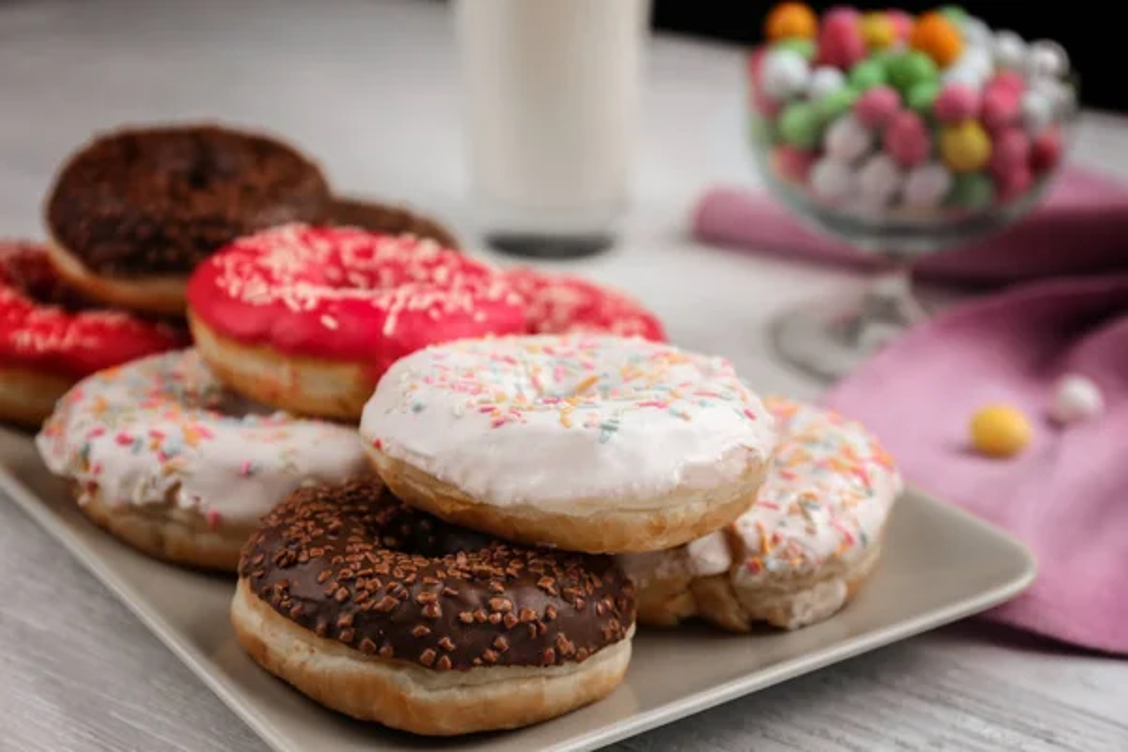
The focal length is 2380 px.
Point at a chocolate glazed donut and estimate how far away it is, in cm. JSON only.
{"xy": [427, 617], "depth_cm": 51.4}
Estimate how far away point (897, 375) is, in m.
0.76
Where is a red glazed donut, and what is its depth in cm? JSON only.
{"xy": [335, 311], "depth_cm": 60.3}
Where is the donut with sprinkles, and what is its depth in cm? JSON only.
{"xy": [572, 440], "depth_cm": 53.4}
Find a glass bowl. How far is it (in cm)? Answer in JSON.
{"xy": [888, 217], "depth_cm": 77.5}
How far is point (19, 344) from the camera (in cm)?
65.3
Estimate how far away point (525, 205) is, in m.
0.89
